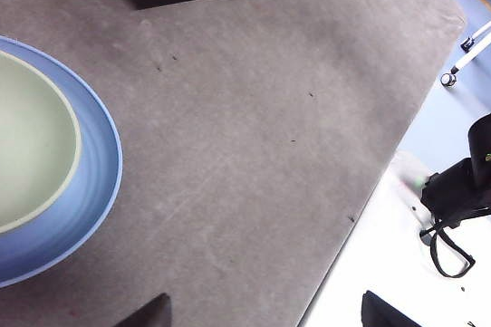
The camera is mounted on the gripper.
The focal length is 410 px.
To move the bowl @ (26, 139) away from the middle of the image, do I slide it left or right?
Left
To shove the bowl @ (26, 139) toward the middle of the image, which side of it do you press on, right or left?
Left
